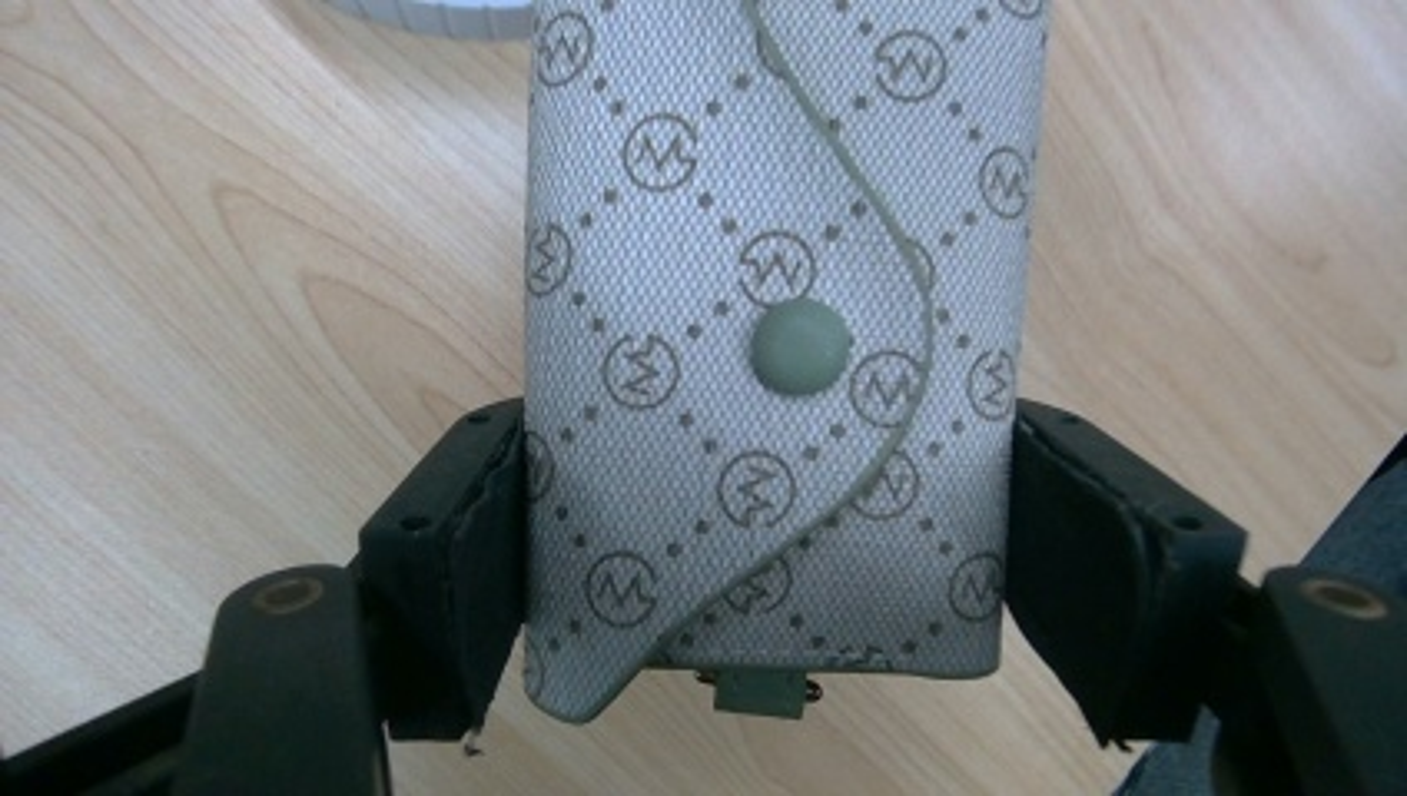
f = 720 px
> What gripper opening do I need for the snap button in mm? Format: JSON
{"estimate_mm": 11}
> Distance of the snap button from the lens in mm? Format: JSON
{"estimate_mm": 78}
